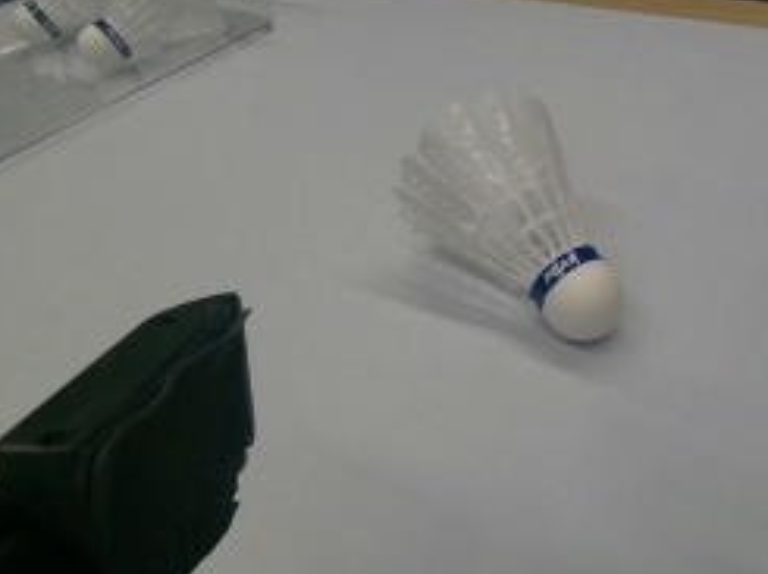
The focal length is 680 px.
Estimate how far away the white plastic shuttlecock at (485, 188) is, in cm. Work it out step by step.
Actual span ~ 7.2 cm
Endpoints: (451, 109), (542, 319)
Span in the image = sqrt((542 - 451)**2 + (319 - 109)**2) = 229 px
Distance = focal length * actual span / span in the image = 680 * 7.2 / 229 = 21.4 cm
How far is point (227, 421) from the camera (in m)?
0.083
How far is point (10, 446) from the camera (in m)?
0.059
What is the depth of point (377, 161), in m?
0.309
